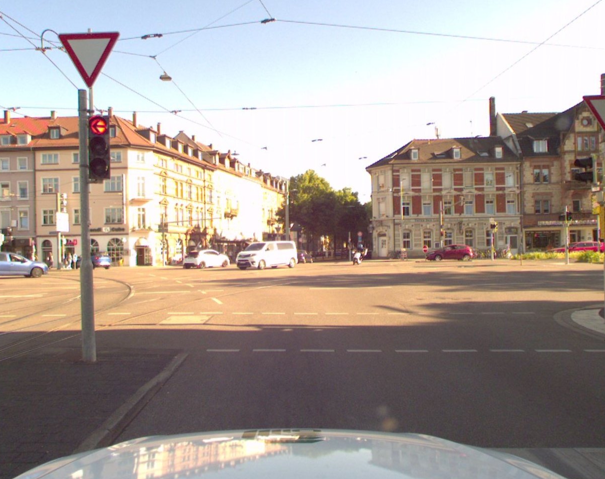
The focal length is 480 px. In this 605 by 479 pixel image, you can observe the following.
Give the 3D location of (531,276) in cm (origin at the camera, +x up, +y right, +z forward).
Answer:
(-156, 979, 2149)

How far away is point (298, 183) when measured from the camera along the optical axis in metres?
69.2

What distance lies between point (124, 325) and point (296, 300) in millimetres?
5319

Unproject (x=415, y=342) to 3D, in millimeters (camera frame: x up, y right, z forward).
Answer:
(-1602, 1763, 7771)

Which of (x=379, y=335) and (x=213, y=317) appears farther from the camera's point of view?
(x=213, y=317)

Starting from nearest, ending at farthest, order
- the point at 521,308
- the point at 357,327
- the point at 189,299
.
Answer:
the point at 357,327 → the point at 521,308 → the point at 189,299

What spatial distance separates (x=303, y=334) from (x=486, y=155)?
5692 centimetres

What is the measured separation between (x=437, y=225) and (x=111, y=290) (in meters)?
47.4

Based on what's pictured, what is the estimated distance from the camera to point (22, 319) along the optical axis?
392 inches

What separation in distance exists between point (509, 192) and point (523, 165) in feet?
11.7

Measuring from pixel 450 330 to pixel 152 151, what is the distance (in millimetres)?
55706

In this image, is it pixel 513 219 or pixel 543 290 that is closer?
pixel 543 290

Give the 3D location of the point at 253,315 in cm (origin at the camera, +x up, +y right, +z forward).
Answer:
(-162, -108, 1034)

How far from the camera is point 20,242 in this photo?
2176 inches

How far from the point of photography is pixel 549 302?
1271 centimetres

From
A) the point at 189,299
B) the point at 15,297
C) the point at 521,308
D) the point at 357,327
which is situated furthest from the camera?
the point at 15,297

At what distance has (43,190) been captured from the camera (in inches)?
2239

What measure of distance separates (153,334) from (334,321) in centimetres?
353

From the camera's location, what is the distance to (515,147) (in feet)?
197

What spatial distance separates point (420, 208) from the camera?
5839 centimetres

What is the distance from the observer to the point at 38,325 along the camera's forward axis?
30.2 ft

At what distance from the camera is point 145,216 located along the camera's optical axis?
190ft

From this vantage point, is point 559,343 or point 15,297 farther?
point 15,297
